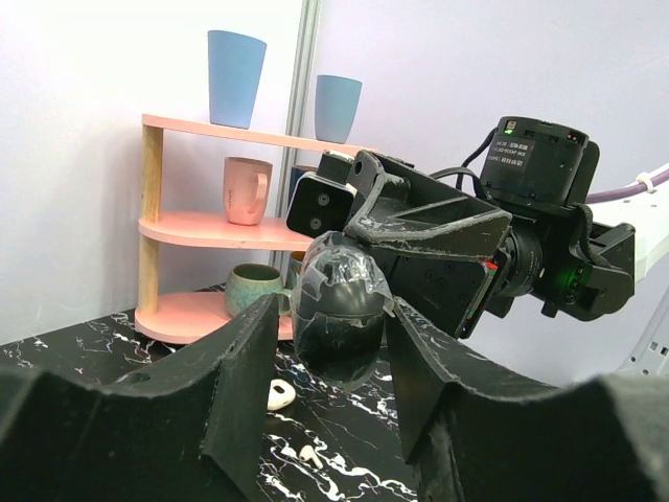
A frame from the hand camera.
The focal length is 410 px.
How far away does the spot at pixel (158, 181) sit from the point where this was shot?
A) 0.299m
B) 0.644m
B) 0.644m
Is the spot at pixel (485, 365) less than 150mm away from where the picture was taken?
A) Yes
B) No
A) Yes
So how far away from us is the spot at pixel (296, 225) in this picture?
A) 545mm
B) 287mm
B) 287mm
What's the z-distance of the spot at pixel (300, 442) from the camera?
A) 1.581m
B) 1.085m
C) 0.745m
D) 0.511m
D) 0.511m
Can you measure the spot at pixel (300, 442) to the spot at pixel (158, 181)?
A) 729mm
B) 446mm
B) 446mm
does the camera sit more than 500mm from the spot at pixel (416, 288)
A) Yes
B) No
B) No
